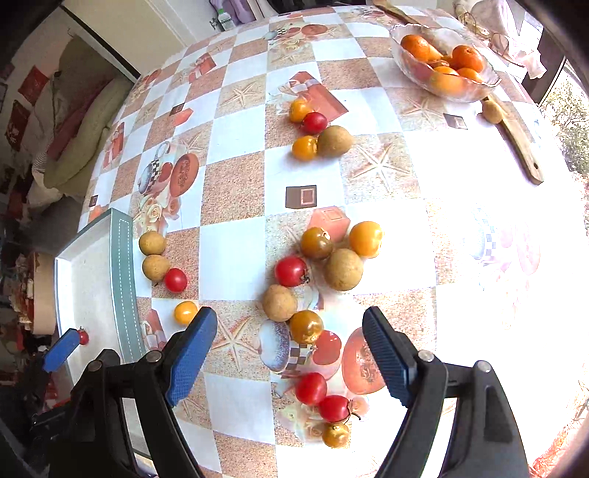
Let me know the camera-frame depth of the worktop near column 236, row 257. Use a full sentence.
The worktop near column 236, row 257 is at a depth of 0.180m.

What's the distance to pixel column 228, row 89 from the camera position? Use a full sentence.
The camera is separated from pixel column 228, row 89 by 0.227m.

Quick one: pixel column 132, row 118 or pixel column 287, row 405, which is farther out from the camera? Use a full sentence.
Comparing how far pixel column 287, row 405 and pixel column 132, row 118 are from the camera, the farther is pixel column 132, row 118.

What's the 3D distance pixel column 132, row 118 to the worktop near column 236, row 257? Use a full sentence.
The straight-line distance between pixel column 132, row 118 and the worktop near column 236, row 257 is 0.370m.

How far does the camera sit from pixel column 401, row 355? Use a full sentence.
Seen from the camera, pixel column 401, row 355 lies at a depth of 0.069m.

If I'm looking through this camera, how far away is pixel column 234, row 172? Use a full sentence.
The distance between the lens and pixel column 234, row 172 is 0.195m.

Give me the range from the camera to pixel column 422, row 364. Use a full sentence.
The depth of pixel column 422, row 364 is 0.063m.

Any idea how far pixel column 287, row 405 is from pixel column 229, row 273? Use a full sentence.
In the real scene, pixel column 287, row 405 and pixel column 229, row 273 are separated by 0.117m, point to point.

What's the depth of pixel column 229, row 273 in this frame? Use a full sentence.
The estimated depth of pixel column 229, row 273 from the camera is 0.179m.

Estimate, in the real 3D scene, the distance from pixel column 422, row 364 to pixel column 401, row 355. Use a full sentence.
The estimated distance from pixel column 401, row 355 to pixel column 422, row 364 is 0.009m.

